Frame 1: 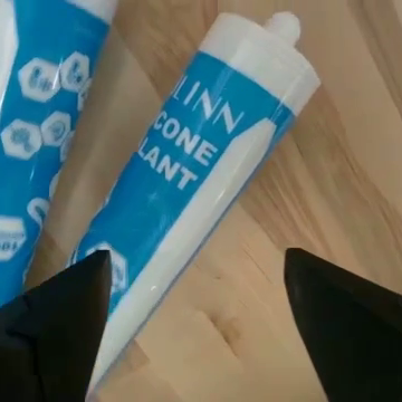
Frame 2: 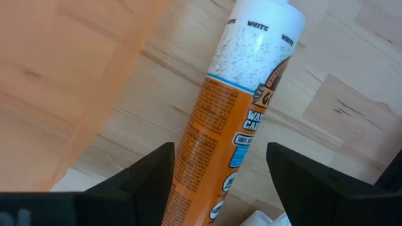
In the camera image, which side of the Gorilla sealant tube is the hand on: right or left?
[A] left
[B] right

[A]

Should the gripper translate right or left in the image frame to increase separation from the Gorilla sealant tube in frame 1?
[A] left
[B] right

[B]

